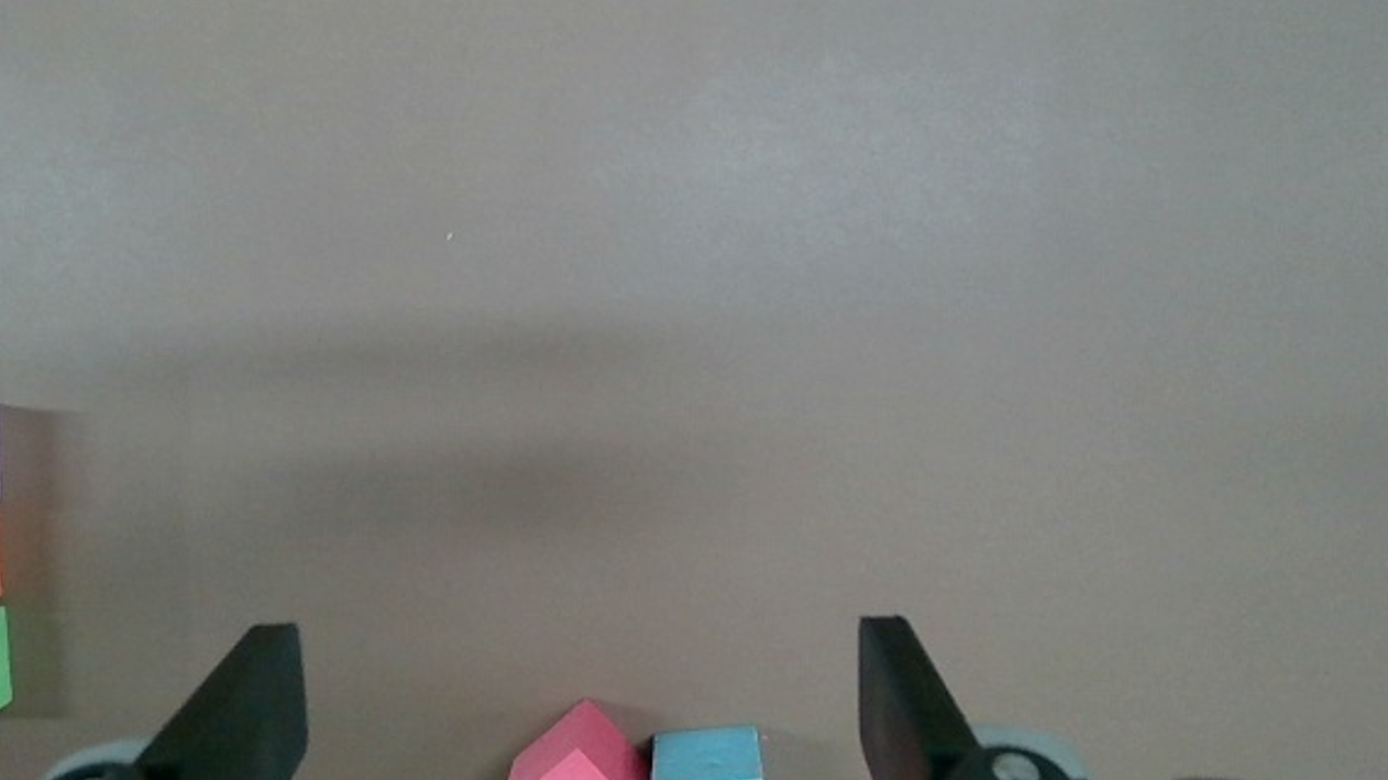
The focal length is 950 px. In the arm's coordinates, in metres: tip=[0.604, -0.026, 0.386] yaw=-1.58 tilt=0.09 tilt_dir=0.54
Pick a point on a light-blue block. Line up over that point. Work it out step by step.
Light-blue block: at (707, 773)
Spot straight below the gripper: (653, 365)
Gap right in the picture ≈ 0.028 m
Gap up in the picture ≈ -0.223 m
Picture right, in the arm's axes = (cos(yaw), sin(yaw)) = (cos(-1.58), sin(-1.58)) = (-0.009, -1.000)
Picture up, in the arm's axes = (-sin(yaw), cos(yaw)) = (1.000, -0.009)
Move = gap right * picture right + gap up * picture up = 0.028 * (-0.009, -1.000) + (-0.223) * (1.000, -0.009) = (-0.223, -0.026) m
Target = tip + move = (0.604, -0.026) + (-0.223, -0.026) = (0.381, -0.052) m
Length of the move = sqrt((-0.223)^2 + (-0.026)^2) = 0.225 m
Lined up to begin with (within 0.02 m)? 0.225 >= 0.02, so no
